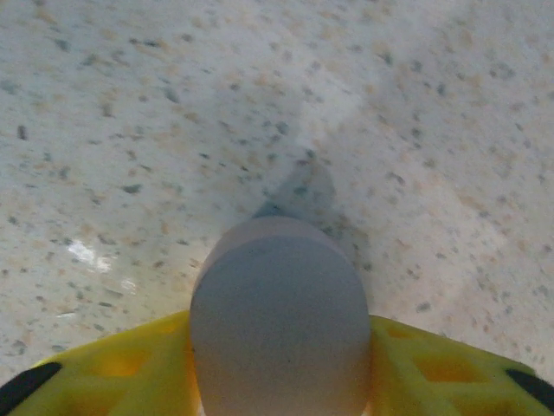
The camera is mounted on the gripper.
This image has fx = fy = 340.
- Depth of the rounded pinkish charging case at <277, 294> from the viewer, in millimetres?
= 67
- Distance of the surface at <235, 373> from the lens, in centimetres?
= 6.7
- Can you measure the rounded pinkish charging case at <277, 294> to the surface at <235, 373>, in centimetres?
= 1.8
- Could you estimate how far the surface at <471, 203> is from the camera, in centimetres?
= 9.8
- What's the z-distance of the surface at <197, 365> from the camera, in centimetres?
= 6.8
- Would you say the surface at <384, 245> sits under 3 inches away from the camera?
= no
